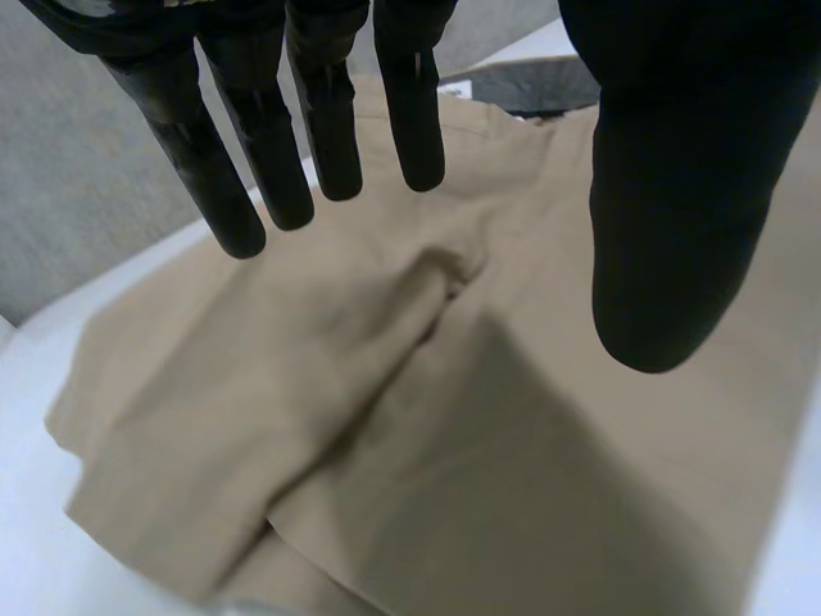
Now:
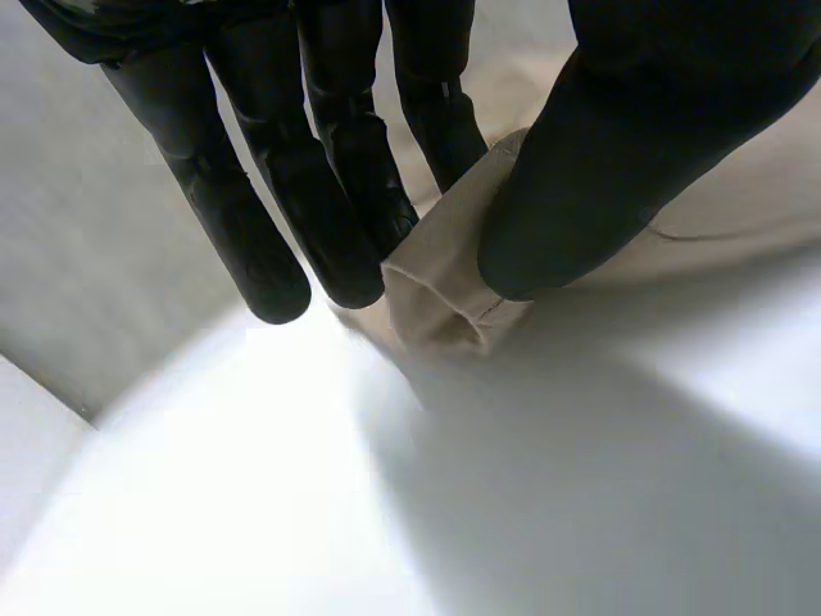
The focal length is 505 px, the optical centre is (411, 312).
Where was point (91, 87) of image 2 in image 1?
[27, 28]
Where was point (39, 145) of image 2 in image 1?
out of view
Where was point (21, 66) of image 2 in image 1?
out of view
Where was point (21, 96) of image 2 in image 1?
out of view
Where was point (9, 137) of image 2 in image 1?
out of view
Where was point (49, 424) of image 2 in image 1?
out of view
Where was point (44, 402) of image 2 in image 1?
out of view
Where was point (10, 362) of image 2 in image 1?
out of view
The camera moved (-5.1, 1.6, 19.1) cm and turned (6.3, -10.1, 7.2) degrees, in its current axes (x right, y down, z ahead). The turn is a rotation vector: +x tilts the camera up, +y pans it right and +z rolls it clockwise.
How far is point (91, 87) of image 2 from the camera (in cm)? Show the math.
Match in image 1: (27, 28)
Lens distortion: small
With the camera's turn undone = (27, 28) rotated by (-6.3, 10.1, -7.2) degrees = (142, 159)
Shift in y = 159 - 87 = 72 px
Pixels from centre = 159 - 312 = -153 px
Depth = (focal length * move down - pixels from centre * move ahead) / shift = (505 * 1.6 - (-153) * 19.1) / 72 = (808 - (-2922.3)) / 72 = 3730.3 / 72 = 51.8 cm
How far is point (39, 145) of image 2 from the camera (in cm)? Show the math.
Match in image 1: out of view, so can't triangulate
Depth ~ 51.9 cm
